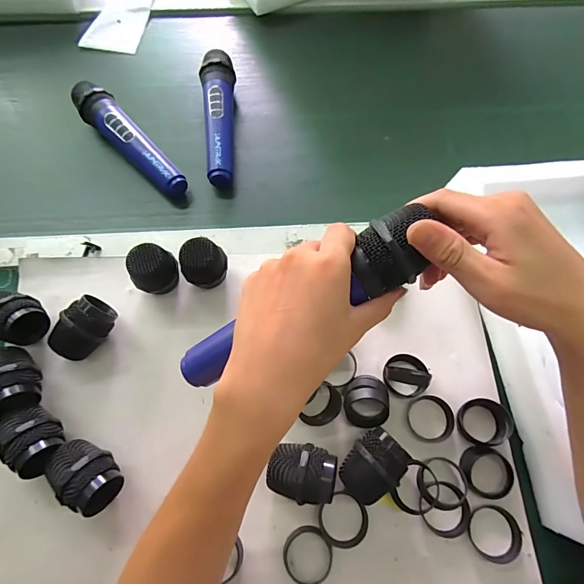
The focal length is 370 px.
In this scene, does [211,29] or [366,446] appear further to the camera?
[211,29]

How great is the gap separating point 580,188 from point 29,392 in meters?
0.63

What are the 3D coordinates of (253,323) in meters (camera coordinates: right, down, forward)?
(-0.023, 0.018, 0.215)

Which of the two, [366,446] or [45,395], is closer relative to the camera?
[366,446]

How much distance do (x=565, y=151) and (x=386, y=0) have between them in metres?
0.39

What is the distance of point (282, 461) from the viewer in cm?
32.1

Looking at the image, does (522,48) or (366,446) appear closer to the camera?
(366,446)

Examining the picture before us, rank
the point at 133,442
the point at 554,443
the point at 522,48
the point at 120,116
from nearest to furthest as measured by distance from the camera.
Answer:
the point at 554,443
the point at 133,442
the point at 120,116
the point at 522,48

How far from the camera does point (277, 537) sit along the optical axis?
0.33 meters

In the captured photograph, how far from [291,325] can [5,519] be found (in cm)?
34.7

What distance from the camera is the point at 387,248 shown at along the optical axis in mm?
229

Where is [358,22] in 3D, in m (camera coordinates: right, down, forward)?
(0.112, -0.457, 0.620)

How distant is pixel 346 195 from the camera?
486mm

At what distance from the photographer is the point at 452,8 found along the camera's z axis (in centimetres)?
60.0

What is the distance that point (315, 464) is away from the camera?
0.31 meters

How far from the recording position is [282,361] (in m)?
0.20

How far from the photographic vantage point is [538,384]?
328 millimetres

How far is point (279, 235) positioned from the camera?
44.0 centimetres

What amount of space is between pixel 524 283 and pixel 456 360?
201 millimetres

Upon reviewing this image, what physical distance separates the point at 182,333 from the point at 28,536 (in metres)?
0.22

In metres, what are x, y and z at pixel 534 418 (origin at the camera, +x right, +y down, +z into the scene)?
(0.221, 0.115, 0.332)

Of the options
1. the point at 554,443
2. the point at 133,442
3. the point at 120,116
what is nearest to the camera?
the point at 554,443

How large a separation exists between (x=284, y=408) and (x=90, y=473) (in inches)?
8.67
